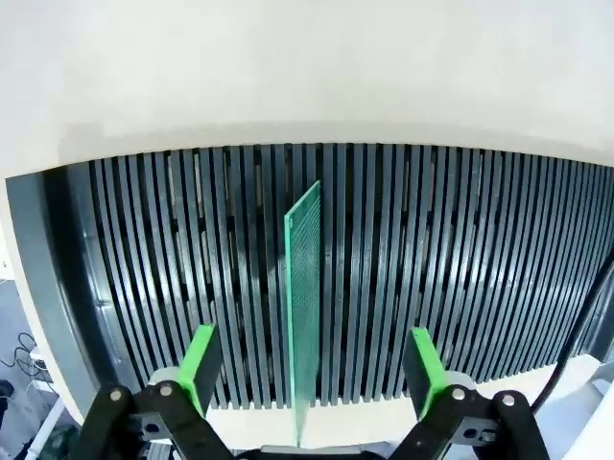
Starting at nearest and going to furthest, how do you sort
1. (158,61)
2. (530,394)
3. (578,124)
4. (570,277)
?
(158,61) < (578,124) < (570,277) < (530,394)

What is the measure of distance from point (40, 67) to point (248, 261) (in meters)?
0.195

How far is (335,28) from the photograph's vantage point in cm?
17.0

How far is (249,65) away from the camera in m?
0.174

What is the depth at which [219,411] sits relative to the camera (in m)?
0.241

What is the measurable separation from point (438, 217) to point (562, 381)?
29.1 cm

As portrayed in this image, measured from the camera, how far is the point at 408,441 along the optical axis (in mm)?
74

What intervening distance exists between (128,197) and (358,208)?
128mm

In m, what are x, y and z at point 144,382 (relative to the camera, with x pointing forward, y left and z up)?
(0.212, 0.116, -0.104)

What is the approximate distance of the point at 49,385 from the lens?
129.9cm

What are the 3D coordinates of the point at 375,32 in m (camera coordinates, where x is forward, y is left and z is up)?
(0.172, -0.040, 0.120)

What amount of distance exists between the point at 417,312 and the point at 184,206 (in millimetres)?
158

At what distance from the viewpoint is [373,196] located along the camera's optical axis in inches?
7.19

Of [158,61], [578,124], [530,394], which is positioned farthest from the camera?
[530,394]

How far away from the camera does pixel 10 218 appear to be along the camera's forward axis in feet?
0.610

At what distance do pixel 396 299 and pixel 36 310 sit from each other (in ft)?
0.753

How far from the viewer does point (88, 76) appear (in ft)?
0.541

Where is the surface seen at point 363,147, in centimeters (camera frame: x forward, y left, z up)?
(17.6, -3.0, 4.8)

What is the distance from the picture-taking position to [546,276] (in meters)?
0.211

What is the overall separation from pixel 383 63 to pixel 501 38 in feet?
0.297

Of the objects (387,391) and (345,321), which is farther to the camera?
(387,391)

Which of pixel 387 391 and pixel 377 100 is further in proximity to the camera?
pixel 387 391
